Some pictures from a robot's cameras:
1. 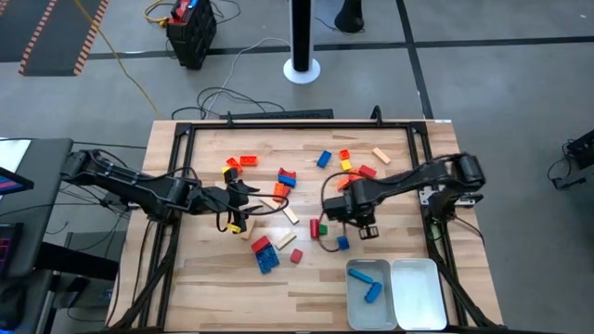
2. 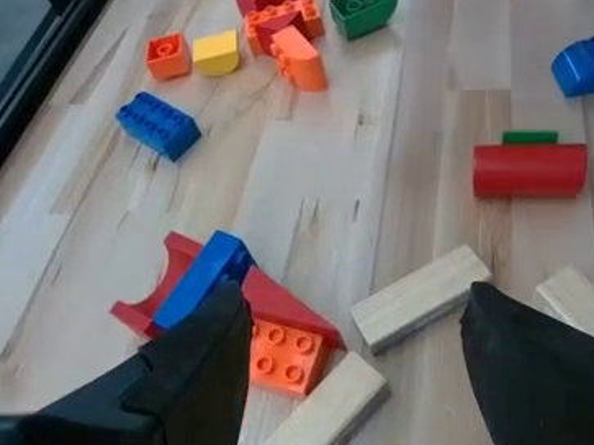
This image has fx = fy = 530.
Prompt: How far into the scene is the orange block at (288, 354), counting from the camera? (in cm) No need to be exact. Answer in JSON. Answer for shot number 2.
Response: {"estimate_cm": 28}

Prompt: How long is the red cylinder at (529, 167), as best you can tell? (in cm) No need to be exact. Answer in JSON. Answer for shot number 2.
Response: {"estimate_cm": 6}

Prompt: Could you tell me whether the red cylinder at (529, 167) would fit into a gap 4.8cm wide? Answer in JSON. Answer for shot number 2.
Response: {"estimate": true}

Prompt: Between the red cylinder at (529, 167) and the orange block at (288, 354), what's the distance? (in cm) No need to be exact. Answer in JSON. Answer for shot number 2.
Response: {"estimate_cm": 17}

